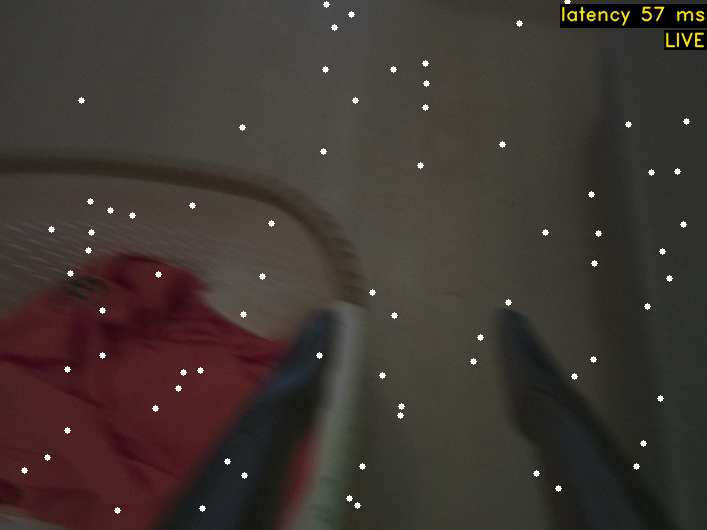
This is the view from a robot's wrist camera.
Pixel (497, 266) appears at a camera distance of twelve inches.
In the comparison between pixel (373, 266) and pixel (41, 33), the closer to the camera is pixel (373, 266).
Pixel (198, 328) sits eleven inches from the camera.
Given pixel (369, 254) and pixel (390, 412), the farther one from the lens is pixel (369, 254).
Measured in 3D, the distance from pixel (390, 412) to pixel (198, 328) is six inches.
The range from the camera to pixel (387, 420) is eleven inches.
